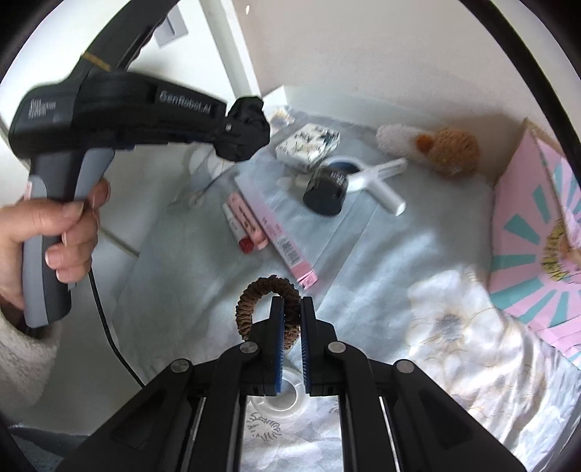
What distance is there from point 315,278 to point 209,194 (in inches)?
6.16

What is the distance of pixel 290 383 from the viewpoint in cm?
13.5

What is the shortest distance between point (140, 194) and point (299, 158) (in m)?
0.198

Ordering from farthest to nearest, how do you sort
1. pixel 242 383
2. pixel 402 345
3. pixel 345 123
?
pixel 345 123, pixel 402 345, pixel 242 383

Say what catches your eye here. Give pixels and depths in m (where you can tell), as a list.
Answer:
- brown hair tie (251, 302)
- tissue pack (309, 145): 0.214 m
- pink lip tube (245, 222): 0.194 m
- clear tape roll (287, 395)
- white clip (378, 181): 0.186 m
- black jar (325, 190): 0.175 m

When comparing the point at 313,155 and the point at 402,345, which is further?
the point at 313,155

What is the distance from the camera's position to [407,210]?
18.3cm

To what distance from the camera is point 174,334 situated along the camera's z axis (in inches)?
6.63

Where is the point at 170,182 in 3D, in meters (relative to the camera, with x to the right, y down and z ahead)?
(-0.160, -0.083, 0.255)

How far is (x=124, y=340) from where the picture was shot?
0.563ft

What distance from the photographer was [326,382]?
0.210 ft

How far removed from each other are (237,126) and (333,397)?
0.201 meters

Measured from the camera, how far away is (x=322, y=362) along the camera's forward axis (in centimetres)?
7.3

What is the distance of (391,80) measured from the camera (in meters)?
0.186

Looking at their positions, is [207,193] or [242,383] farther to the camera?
[207,193]

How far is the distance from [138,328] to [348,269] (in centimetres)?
20.9

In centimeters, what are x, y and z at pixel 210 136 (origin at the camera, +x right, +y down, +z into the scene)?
(-5.3, -7.0, 12.5)

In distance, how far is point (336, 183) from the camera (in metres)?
0.173
